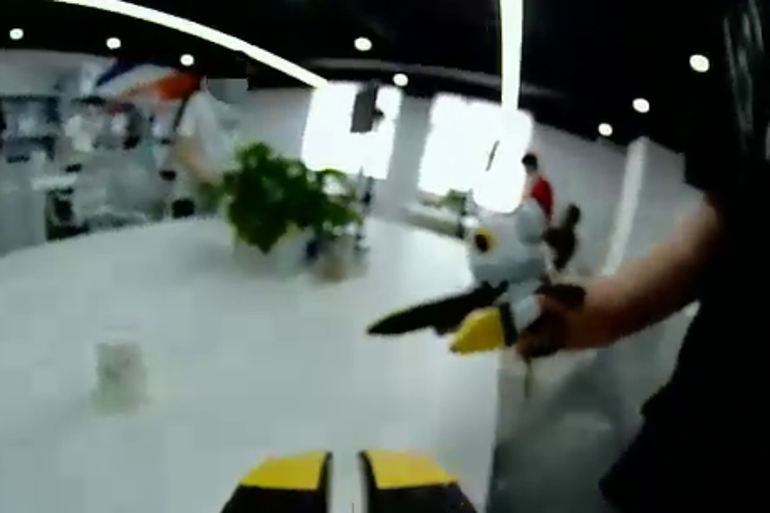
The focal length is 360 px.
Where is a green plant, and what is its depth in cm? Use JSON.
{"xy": [272, 191], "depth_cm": 75.0}
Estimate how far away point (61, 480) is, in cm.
23.0
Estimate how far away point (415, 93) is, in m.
4.54
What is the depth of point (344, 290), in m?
0.85
